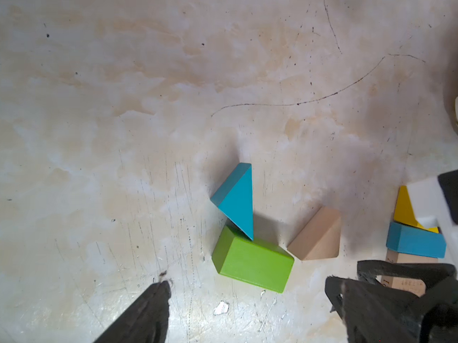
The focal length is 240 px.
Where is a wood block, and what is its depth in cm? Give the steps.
Pixel: (316, 243)
Edge pixels: (304, 260), (340, 218)
Size in the image = sqrt((340 - 304)^2 + (260 - 218)^2) = 55 px
Actual size ≈ 4.9 cm
Depth = focal length * actual size / size in the image = 240 * 4.9 / 55 = 21.4 cm
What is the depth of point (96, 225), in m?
0.171
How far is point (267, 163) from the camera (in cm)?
22.0
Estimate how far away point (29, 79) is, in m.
0.153
